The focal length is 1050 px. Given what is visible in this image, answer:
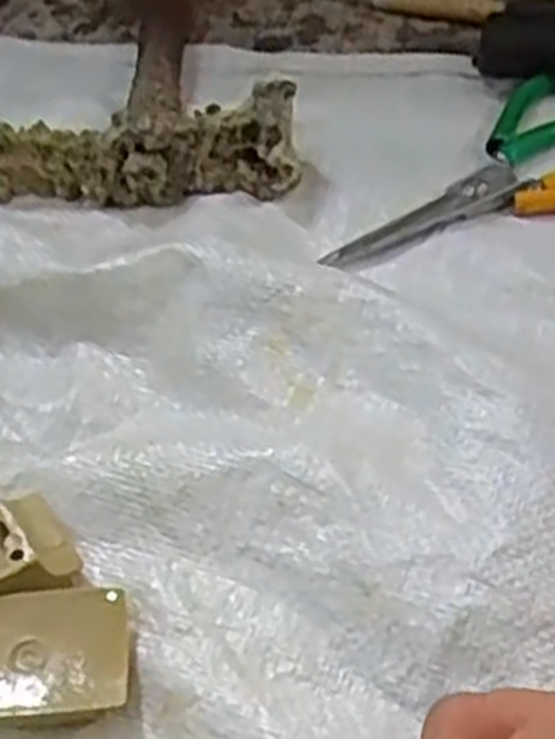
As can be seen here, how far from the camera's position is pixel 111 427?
405 millimetres

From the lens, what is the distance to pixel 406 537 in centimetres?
33.0

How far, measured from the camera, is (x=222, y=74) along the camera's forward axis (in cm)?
56.4

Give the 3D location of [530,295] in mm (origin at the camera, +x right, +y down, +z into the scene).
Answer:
(101, -29, 422)

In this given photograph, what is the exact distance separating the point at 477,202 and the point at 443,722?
0.31 m

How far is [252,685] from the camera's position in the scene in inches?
12.23

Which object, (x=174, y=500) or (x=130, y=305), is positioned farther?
(x=130, y=305)

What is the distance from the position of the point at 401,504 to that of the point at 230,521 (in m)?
0.06

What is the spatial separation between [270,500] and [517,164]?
21.3 cm

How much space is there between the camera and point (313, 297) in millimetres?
408

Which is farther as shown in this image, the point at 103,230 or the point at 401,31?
the point at 401,31

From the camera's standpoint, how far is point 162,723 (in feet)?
1.02

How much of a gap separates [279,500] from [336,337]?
78 mm

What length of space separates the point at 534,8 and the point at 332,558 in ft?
1.02

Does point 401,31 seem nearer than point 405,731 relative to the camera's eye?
No

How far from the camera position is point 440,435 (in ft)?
1.18

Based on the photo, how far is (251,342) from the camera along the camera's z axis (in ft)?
1.33

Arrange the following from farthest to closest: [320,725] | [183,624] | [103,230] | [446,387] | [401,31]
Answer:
[401,31]
[103,230]
[446,387]
[183,624]
[320,725]

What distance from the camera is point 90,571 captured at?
0.35m

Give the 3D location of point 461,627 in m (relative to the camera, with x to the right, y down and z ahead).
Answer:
(0.055, 0.077, 0.305)

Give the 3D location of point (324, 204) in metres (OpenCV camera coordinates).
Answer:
(0.022, -0.072, 0.479)

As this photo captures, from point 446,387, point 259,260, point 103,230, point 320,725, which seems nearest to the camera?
point 320,725

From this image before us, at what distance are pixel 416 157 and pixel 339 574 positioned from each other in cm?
23.6
